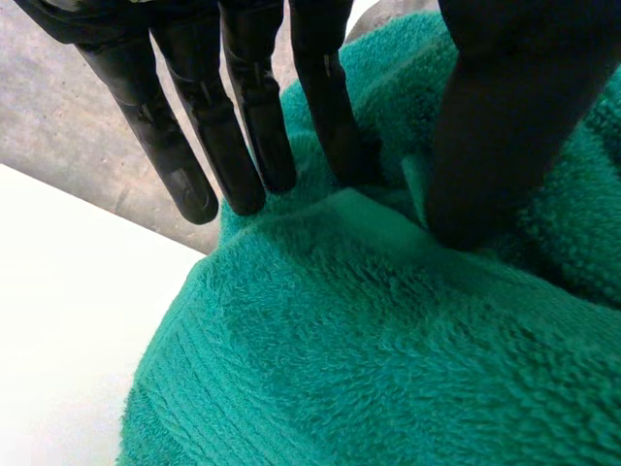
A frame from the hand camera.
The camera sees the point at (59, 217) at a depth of 16.1 inches.
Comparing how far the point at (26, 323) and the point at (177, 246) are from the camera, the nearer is the point at (26, 323).
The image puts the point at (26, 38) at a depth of 16.1 inches.
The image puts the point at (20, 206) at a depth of 15.3 inches.
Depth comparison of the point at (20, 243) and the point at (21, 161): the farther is the point at (21, 161).
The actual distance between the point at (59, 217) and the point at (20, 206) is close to 1.4 inches.
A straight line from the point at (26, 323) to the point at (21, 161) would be 8.9 inches long.
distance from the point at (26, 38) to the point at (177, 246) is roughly 11.0 inches
